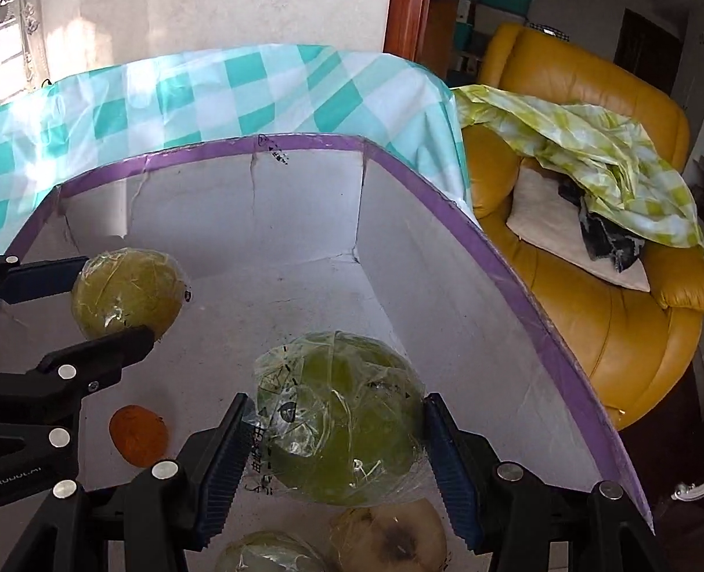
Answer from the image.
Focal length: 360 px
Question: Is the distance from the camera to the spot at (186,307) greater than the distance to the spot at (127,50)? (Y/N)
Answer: N

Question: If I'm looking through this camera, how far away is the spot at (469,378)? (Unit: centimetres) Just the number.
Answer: 18.8

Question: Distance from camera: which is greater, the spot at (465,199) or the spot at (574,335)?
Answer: spot at (574,335)

